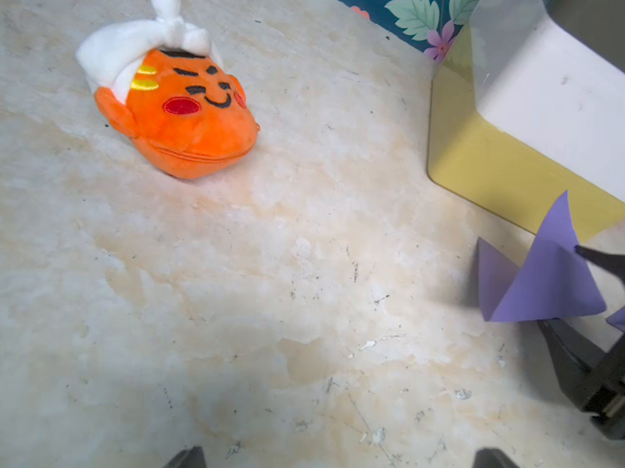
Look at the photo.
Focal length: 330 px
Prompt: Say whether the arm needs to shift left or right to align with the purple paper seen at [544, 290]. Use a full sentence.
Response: Relative to the gripper, the purple paper seen at [544, 290] is on the right.

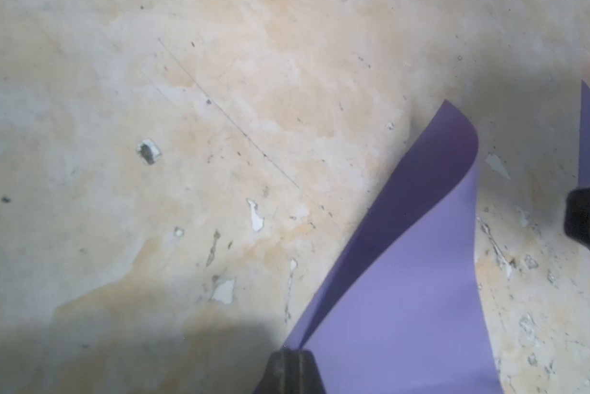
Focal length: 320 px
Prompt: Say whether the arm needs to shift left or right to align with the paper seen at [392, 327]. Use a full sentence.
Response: Relative to the gripper, the paper seen at [392, 327] is on the right.

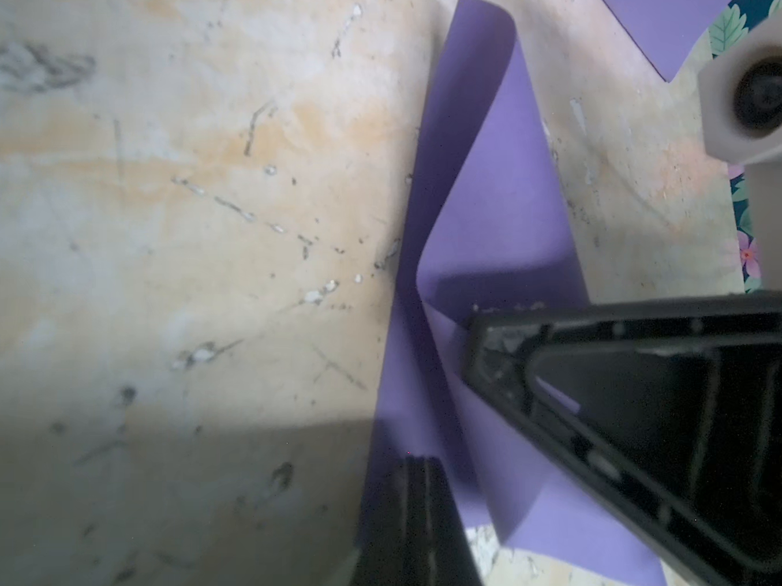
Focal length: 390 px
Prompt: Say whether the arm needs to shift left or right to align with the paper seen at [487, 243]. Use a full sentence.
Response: Relative to the gripper, the paper seen at [487, 243] is on the right.

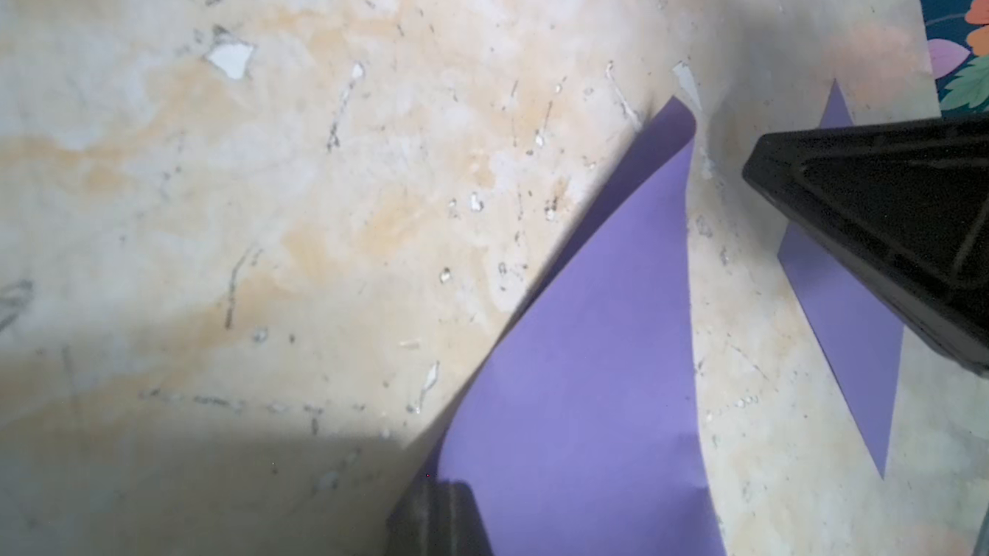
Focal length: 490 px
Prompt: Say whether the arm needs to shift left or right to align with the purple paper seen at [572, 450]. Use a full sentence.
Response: Relative to the gripper, the purple paper seen at [572, 450] is on the right.

